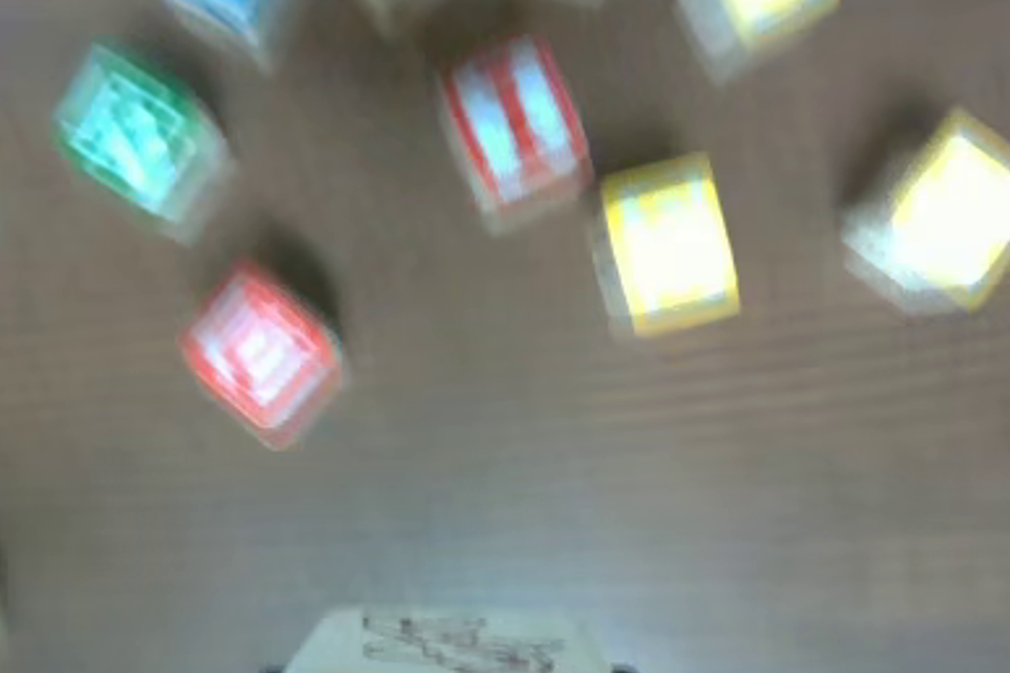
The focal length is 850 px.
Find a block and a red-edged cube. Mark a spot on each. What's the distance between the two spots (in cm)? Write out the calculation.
Block: pixel (666, 251), depth ≈ 22.4 cm
Red-edged cube: pixel (264, 358), depth ≈ 22.6 cm
Gap across the image ≈ 11.0 cm
Depth gap = 22.6 − 22.4 = 0.2 cm
Straight-line distance = √(gap across the image² + depth gap²) = √(11.0² + 0.2²) = 11.0 cm
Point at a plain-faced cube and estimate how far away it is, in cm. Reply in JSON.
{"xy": [510, 110], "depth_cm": 22.1}
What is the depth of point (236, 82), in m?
0.250
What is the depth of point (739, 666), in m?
0.266
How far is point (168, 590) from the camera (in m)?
0.263
